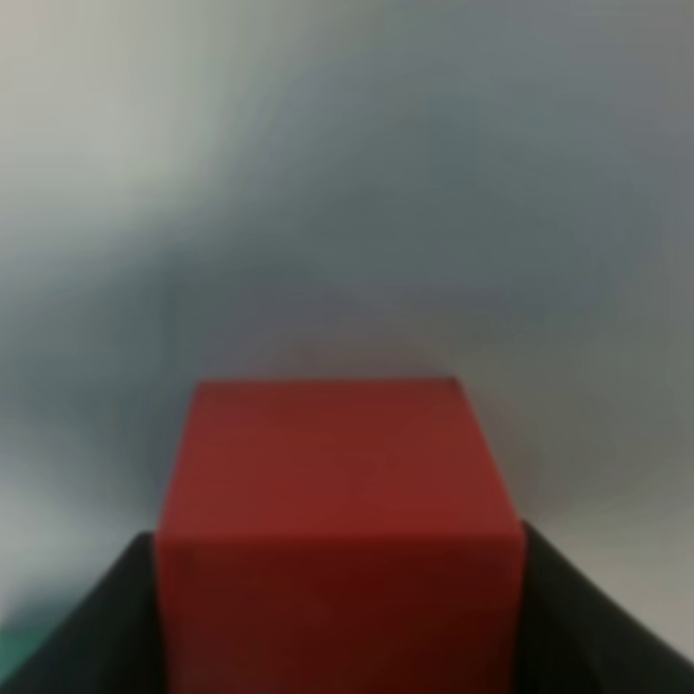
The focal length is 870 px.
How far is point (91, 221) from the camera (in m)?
0.12
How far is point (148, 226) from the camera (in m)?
0.12
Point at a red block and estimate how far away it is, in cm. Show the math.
Position in the image: (341, 535)
Edge pixels: (156, 537), (522, 537)
Apparent span = 522 - 156 = 366 px
Real span ≈ 4.3 cm
Distance = focal length · real span / apparent span = 870 · 4.3 / 366 = 10.2 cm
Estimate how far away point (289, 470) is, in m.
0.11
